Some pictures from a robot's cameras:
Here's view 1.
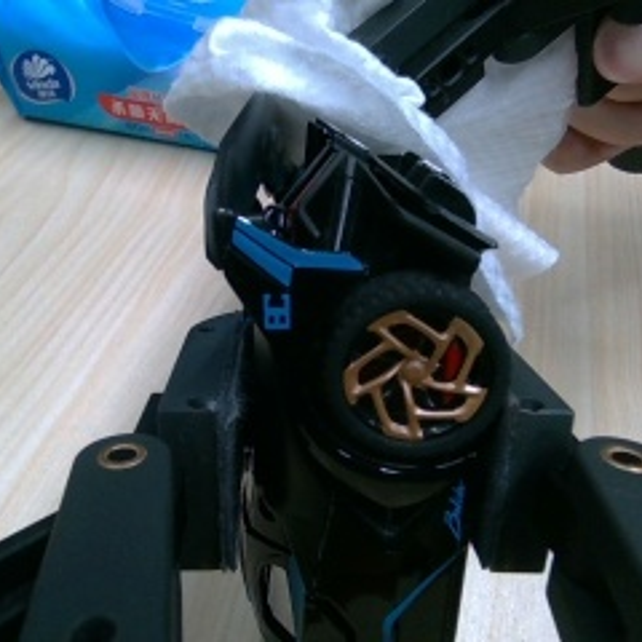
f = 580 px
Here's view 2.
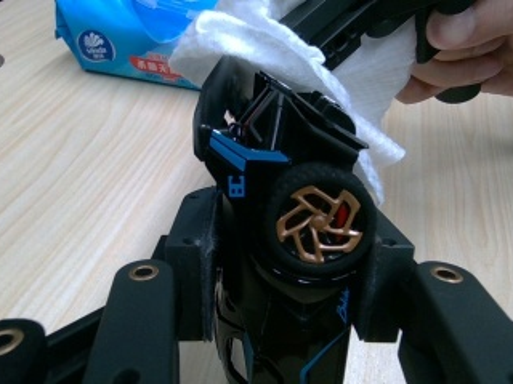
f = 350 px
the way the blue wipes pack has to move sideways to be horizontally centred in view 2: right.
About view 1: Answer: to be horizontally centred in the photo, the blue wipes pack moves right.
